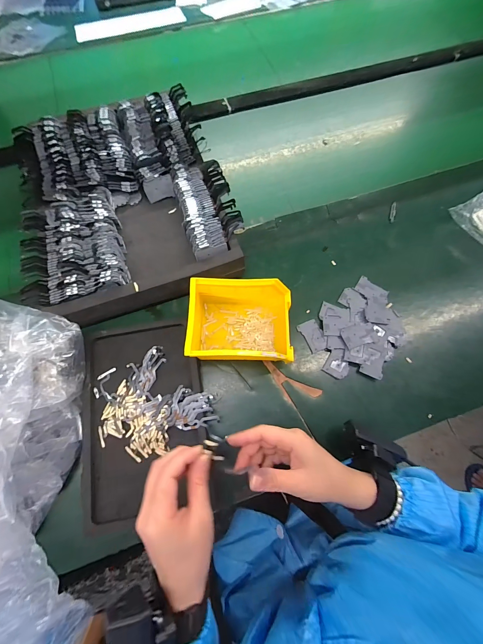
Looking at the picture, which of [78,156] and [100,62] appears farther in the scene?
[100,62]

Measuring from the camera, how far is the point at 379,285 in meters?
0.423

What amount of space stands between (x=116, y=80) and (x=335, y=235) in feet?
1.972

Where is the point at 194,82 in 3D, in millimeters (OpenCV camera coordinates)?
(-109, -552, 610)

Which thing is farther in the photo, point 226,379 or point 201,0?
point 201,0

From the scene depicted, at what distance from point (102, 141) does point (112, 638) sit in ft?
2.056

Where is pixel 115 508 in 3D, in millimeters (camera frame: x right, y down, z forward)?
(-151, 224, 318)

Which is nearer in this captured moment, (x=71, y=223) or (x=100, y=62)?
(x=71, y=223)

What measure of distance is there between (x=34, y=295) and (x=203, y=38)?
0.720m

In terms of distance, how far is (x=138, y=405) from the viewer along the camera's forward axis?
35.1 cm

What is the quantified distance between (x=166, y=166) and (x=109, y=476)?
477 millimetres

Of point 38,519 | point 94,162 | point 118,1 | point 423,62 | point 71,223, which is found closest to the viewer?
point 38,519

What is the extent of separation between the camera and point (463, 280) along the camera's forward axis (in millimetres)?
419

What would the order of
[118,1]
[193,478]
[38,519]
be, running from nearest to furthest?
[193,478]
[38,519]
[118,1]

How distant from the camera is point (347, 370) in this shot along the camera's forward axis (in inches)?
14.92

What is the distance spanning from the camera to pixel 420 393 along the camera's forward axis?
368 mm

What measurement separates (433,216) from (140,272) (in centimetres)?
49.2

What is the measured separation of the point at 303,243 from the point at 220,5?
710mm

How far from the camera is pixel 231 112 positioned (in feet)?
1.810

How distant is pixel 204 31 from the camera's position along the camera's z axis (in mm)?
633

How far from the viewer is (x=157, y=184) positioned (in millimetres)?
442

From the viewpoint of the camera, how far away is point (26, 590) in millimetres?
219

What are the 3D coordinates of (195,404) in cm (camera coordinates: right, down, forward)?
(-6.0, 10.8, 34.8)
